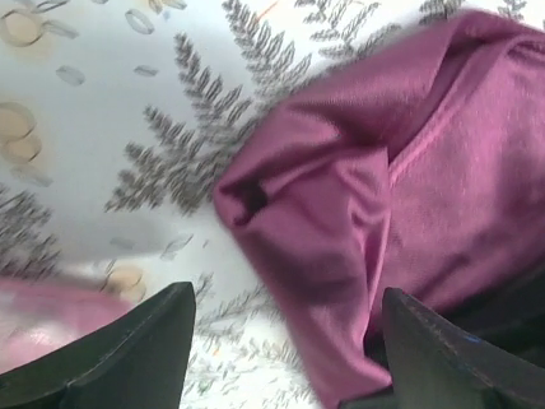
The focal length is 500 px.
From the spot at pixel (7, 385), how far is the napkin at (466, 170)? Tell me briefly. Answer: About 16.0 cm apart.
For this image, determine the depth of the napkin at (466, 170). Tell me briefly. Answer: Looks like 18.2 cm.
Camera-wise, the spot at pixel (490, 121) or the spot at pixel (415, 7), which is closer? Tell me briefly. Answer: Pretty sure it's the spot at pixel (415, 7).
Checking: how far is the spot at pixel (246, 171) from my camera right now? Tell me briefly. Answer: 14.8 cm or so.
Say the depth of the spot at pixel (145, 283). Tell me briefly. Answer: Maybe 16.9 cm.
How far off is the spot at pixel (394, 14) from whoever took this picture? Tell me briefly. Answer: 14.6 cm from the camera.
